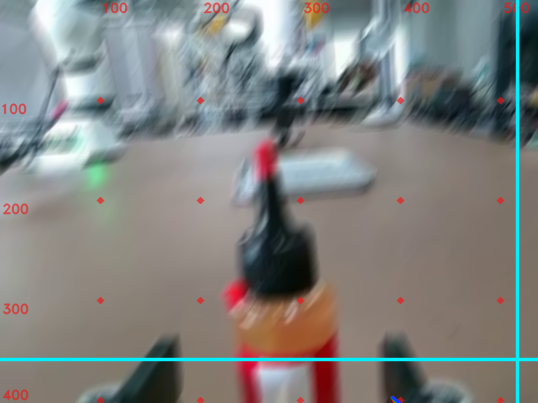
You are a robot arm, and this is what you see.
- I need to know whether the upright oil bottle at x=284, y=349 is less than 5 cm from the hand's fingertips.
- Yes
